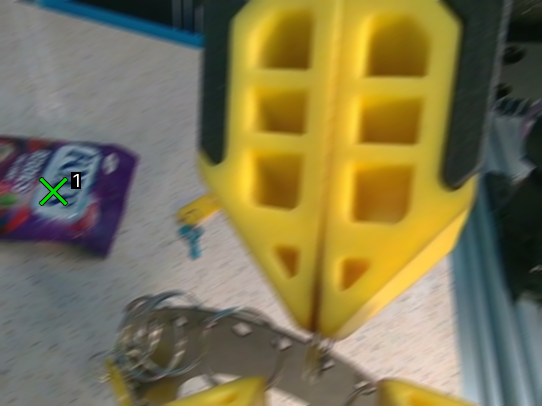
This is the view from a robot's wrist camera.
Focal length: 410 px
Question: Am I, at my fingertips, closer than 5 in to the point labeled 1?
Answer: Nope

